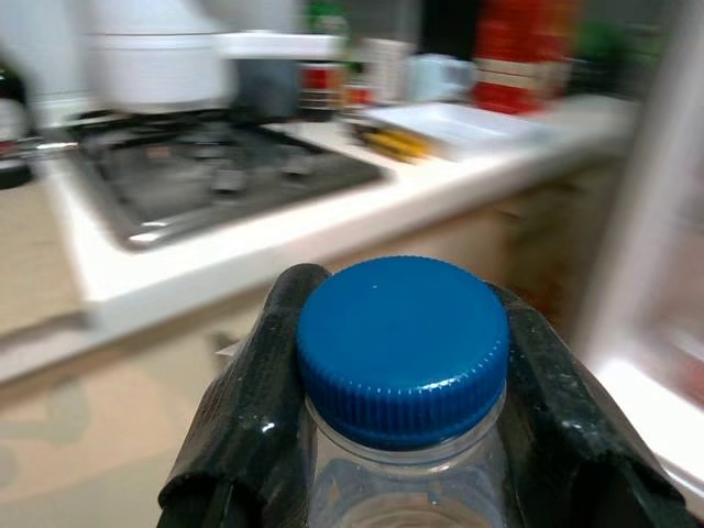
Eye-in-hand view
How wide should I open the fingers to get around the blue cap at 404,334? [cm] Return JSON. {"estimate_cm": 2.9}
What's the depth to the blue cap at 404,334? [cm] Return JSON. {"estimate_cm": 6.3}
